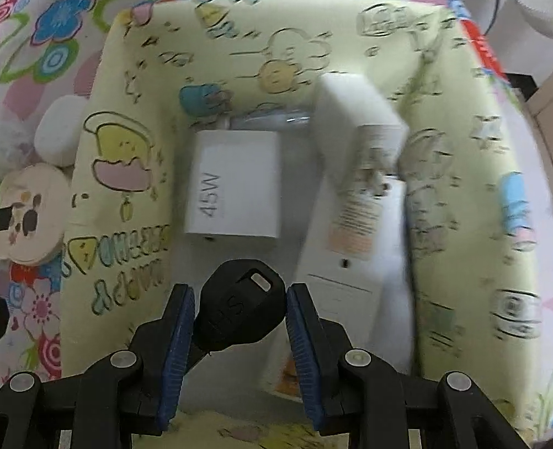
Give me the depth of pixel <469, 80>.
a) 11.2 centimeters
b) 4.0 centimeters
c) 2.4 centimeters
d) 6.6 centimeters
a) 11.2 centimeters
Give me the depth of pixel <383, 193>.
a) 16.7 centimeters
b) 10.6 centimeters
c) 26.0 centimeters
d) 40.7 centimeters
a) 16.7 centimeters
Give me the depth of pixel <432, 111>.
a) 29.7 centimeters
b) 13.7 centimeters
b) 13.7 centimeters
Give me the depth of pixel <256, 304>.
a) 48.2 centimeters
b) 11.7 centimeters
c) 23.8 centimeters
b) 11.7 centimeters
Give me the depth of pixel <297, 12>.
a) 21.8 centimeters
b) 12.0 centimeters
b) 12.0 centimeters
Give me the depth of pixel <437, 411>.
a) 12.6 centimeters
b) 6.8 centimeters
b) 6.8 centimeters
What depth would a depth sensor at the camera report for pixel <150, 84>?
a) 14.1 centimeters
b) 9.4 centimeters
a) 14.1 centimeters
